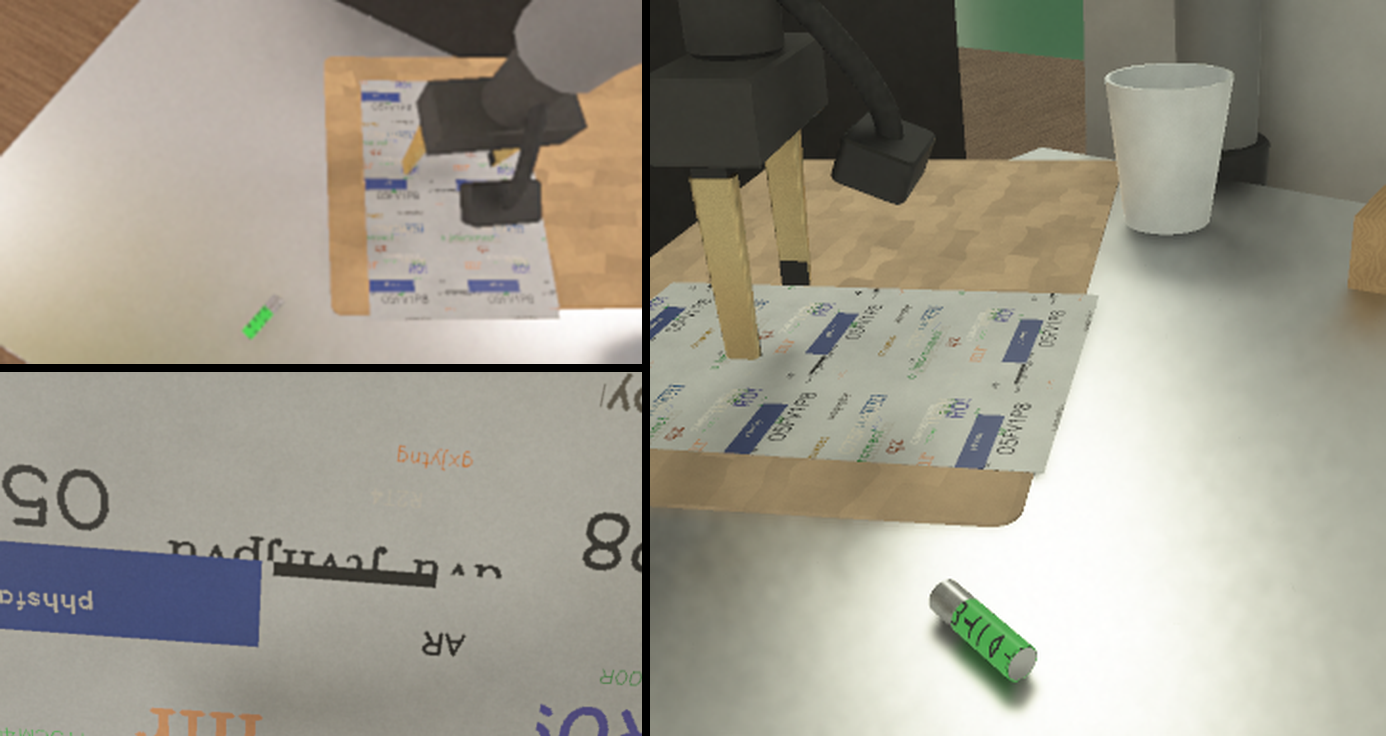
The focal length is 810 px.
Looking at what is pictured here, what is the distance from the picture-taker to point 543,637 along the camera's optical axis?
4.75 inches

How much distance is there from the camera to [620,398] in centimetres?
10.7

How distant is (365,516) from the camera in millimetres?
115

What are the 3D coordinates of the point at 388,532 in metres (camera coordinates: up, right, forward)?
(0.003, 0.010, 0.115)

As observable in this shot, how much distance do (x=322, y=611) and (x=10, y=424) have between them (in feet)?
0.164

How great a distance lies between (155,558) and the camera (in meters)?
0.119

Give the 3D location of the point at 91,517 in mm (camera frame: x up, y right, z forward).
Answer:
(5, -32, 117)

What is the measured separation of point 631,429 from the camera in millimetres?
108

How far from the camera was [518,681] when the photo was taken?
12.4 centimetres

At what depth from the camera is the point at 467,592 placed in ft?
0.389

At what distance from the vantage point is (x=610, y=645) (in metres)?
0.121

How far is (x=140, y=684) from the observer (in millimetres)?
127

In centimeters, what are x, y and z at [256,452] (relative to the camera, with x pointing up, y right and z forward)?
(1.4, -0.9, 11.2)
